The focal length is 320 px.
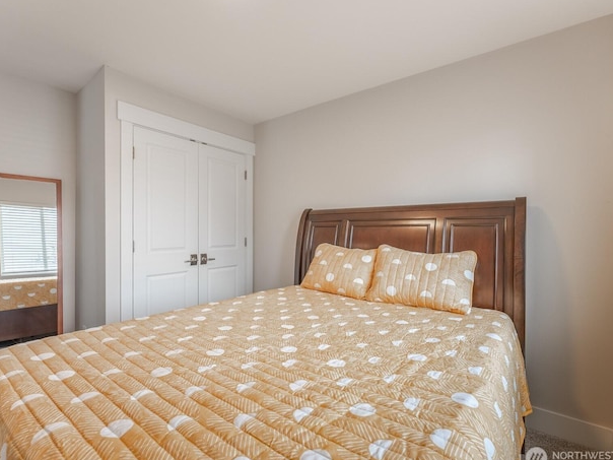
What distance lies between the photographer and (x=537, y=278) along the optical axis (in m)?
2.05

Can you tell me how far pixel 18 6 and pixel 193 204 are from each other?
174 cm

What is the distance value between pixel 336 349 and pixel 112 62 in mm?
2610

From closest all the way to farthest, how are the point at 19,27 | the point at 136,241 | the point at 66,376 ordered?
1. the point at 66,376
2. the point at 19,27
3. the point at 136,241

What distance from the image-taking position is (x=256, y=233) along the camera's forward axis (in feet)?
12.3

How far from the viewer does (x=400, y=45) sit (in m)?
2.16

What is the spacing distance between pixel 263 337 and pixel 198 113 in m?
2.52

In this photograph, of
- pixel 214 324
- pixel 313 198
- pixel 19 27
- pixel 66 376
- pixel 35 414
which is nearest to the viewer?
pixel 35 414

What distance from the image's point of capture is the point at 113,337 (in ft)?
4.70

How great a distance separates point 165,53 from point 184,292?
203cm

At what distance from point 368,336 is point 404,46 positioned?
1928 mm

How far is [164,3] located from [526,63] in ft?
7.52

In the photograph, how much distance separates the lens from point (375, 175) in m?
2.79

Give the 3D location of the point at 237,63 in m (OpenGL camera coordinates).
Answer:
(-0.53, 1.27, -2.41)

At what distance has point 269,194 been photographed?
3.62 m

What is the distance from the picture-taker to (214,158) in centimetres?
331

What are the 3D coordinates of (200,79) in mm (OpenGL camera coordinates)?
(-896, 1265, -2658)

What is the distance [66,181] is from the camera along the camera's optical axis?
283 centimetres

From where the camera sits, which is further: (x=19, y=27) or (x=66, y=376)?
(x=19, y=27)

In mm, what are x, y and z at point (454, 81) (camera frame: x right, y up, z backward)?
(1114, 1120, -2399)

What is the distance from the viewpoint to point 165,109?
2.85 metres

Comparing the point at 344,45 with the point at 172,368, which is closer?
the point at 172,368

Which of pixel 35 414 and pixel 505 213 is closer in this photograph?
pixel 35 414
